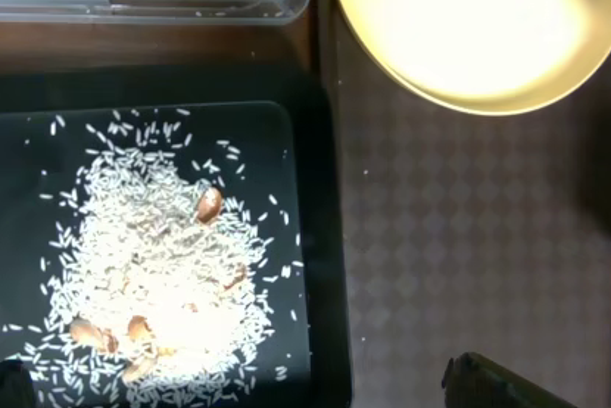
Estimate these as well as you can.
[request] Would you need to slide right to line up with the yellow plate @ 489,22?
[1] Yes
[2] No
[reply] 1
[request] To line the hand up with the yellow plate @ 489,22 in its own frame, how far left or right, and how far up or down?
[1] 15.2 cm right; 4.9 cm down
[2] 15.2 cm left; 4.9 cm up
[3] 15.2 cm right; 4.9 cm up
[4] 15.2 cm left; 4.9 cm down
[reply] 3
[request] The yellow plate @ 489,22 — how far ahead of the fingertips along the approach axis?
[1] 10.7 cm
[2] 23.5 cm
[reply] 2
